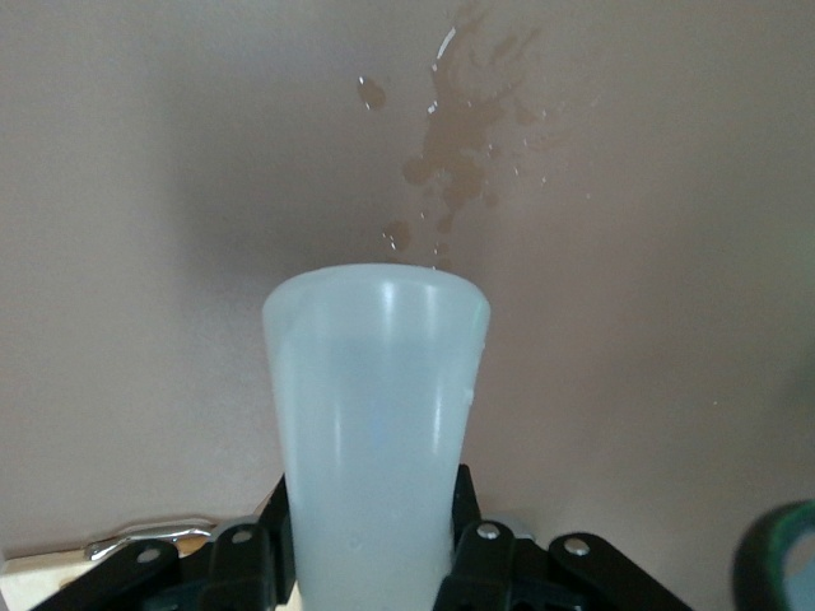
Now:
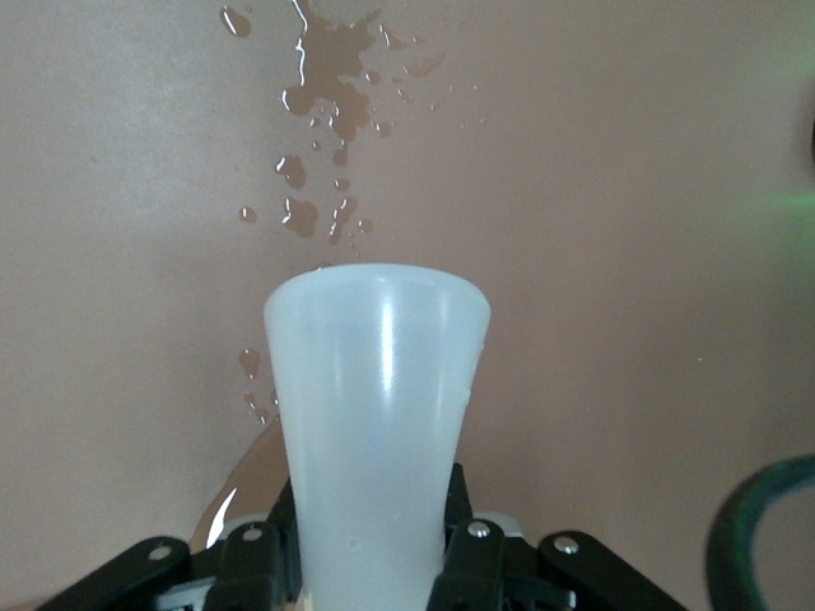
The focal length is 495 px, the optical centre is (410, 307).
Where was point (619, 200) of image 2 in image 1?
[694, 271]
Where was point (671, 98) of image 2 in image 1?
[786, 178]
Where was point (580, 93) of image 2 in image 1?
[693, 171]
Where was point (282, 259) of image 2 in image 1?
hidden
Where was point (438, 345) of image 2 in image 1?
moved
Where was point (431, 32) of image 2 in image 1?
[563, 107]
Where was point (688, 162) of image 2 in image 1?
[777, 239]
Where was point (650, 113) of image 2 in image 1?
[757, 193]
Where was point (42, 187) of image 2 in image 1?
[179, 242]
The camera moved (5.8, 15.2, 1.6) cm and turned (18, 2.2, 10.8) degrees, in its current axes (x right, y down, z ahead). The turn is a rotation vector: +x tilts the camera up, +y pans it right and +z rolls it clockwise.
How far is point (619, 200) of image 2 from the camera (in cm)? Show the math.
In image 1: (694, 271)
Lens distortion: small
Without the rotation = (694, 271) rotated by (-18, -2.2, -10.8) degrees = (675, 376)
Disparity in y = 376 − 200 = 176 px
Pixels from centre = 376 − 307 = 69 px
Depth = (focal length × move down − pixels from centre × move ahead) ÷ disparity = (495 × 15.2 − 69 × 1.6) ÷ 176 = (7524 − 110.4) ÷ 176 = 7413.6 ÷ 176 = 42.1 cm
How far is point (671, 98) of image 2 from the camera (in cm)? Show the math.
In image 1: (786, 178)
Lens distortion: small
Without the rotation = (786, 178) rotated by (-18, -2.2, -10.8) degrees = (725, 276)
Disparity in y = 276 − 98 = 178 px
Pixels from centre = 276 − 307 = -31 px
Depth = (focal length × move down − pixels from centre × move ahead) ÷ disparity = (495 × 15.2 − (-31) × 1.6) ÷ 178 = (7524 − (-49.6)) ÷ 178 = 7573.6 ÷ 178 = 42.5 cm
